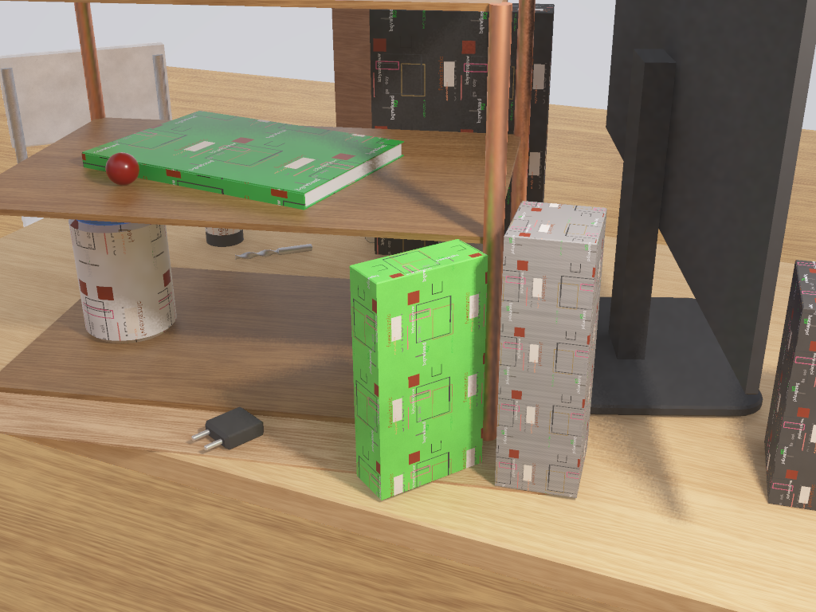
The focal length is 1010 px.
(1) In terms of distance to the camera, which is greater: the box @ (x=547, y=345) or the plug @ (x=231, y=429)?
Solution: The plug
(2) What depth does the camera see the jar @ (x=123, y=279) at?
Solution: 93.5 cm
(3) quick q: point (x=343, y=390) under 200 cm from the cam?
Solution: Yes
